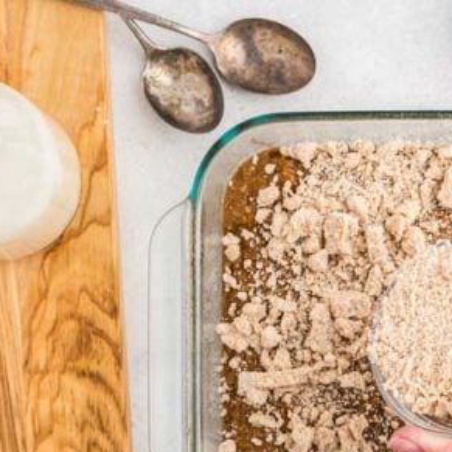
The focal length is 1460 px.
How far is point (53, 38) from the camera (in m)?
0.684
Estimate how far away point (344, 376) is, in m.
0.646
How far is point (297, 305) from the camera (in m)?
0.652
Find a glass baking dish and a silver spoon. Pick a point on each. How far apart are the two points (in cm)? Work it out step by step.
Glass baking dish: at (199, 317), depth ≈ 66.8 cm
Silver spoon: at (179, 86), depth ≈ 68.8 cm
Difference across the image ≈ 11.0 cm
Depth difference = 68.8 - 66.8 = 2.0 cm
Distance = √(difference across the image² + depth difference²) = √(11.0² + 2.0²) = 11.2 cm
